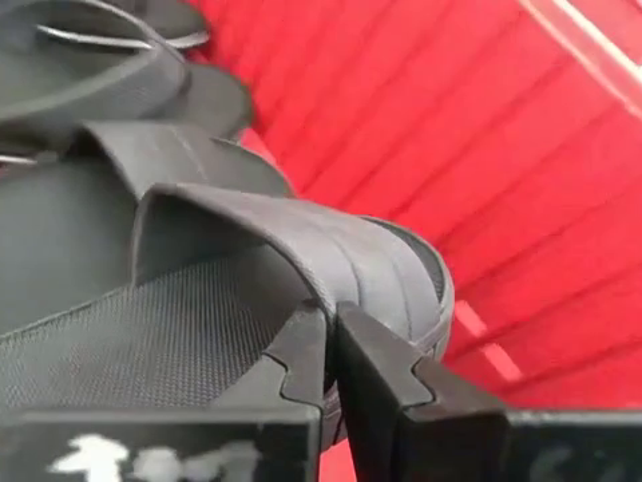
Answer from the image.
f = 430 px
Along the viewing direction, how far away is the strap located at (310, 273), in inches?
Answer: 4.0 inches
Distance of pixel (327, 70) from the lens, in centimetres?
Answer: 28.7 centimetres
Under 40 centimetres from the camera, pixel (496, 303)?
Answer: Yep
